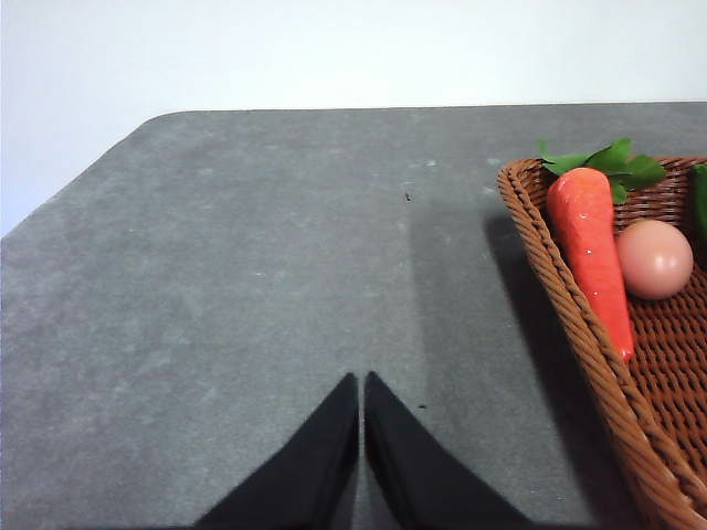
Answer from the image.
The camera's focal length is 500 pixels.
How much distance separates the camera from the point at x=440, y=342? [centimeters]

Approx. 30.4 centimetres

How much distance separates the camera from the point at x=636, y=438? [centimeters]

Approx. 17.2 centimetres

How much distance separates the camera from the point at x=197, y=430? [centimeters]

Approx. 25.4 centimetres

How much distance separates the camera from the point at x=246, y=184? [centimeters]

Approx. 49.8 centimetres

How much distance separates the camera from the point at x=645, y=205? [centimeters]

Approx. 37.0 centimetres

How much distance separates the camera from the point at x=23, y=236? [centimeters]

Approx. 42.1 centimetres

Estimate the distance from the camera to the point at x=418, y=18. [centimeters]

Approx. 63.0 centimetres

